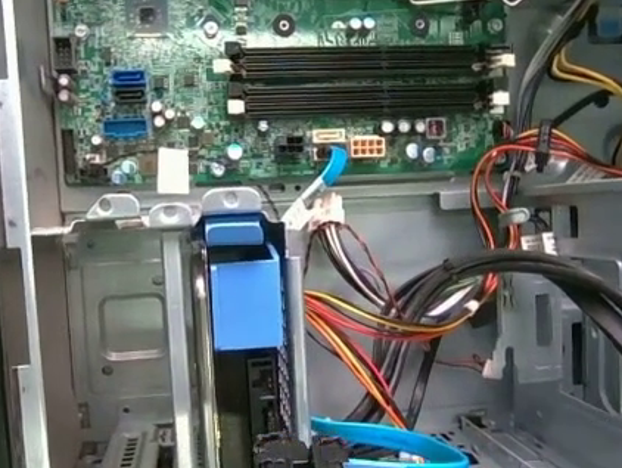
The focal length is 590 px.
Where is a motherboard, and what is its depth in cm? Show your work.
Position in the image: (240, 30)
Edges: (50, 38), (504, 38)
Span in the image = 504 - 50 = 454 px
Actual span ≈ 24.3 cm
Depth = focal length * actual span / span in the image = 590 * 24.3 / 454 = 31.6 cm
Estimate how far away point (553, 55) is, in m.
0.308
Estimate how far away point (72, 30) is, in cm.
29.5
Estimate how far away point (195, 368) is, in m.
0.179
